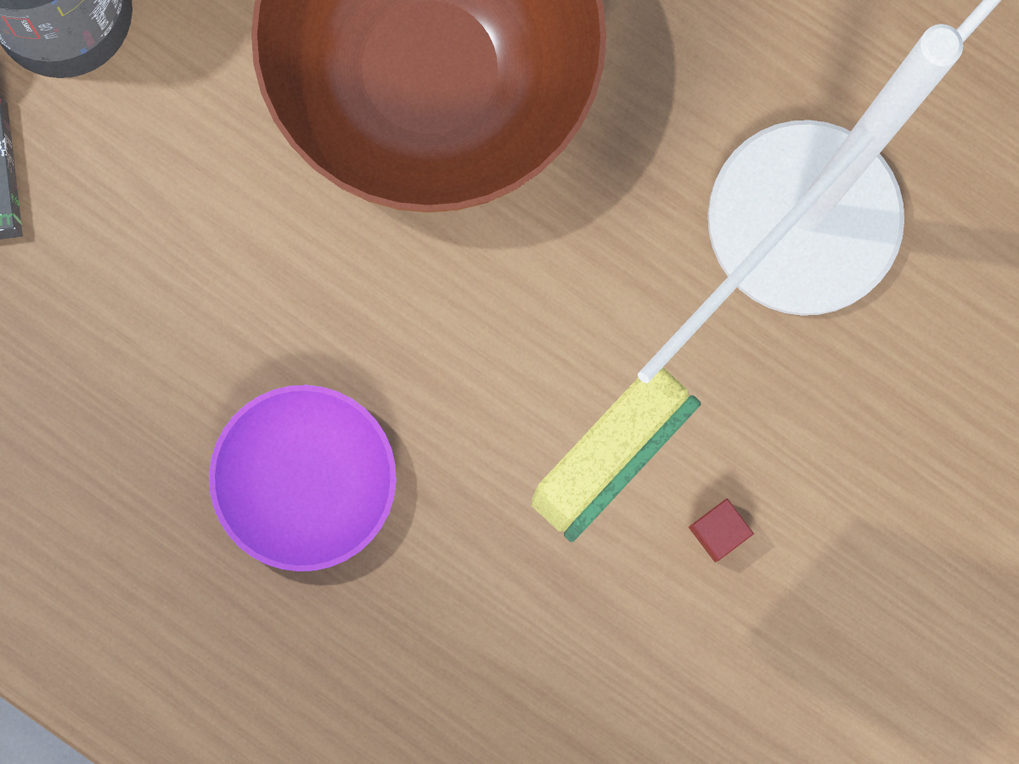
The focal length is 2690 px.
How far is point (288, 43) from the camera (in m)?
1.418
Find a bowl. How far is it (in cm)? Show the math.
Location: (302, 478)
Edge pixels: (209, 478), (395, 478)
Apparent size = 395 − 209 = 186 px
True size ≈ 9.7 cm
Depth = focal length × true size ÷ apparent size = 2690 × 9.7 ÷ 186 = 140.3 cm
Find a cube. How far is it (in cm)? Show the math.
Location: (721, 530)
Edge pixels: (702, 544), (740, 516)
Apparent size = √((740 − 702)² + (544 − 516)²) = 47 px
True size ≈ 2.5 cm
Depth = focal length × true size ÷ apparent size = 2690 × 2.5 ÷ 47 = 143.1 cm
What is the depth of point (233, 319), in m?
1.435
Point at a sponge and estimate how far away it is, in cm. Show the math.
Location: (612, 452)
Edge pixels: (590, 429), (636, 473)
Apparent size = √((636 − 590)² + (473 − 429)²) = 64 px
True size ≈ 2.6 cm
Depth = focal length × true size ÷ apparent size = 2690 × 2.6 ÷ 64 = 109.3 cm
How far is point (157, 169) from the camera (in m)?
1.443
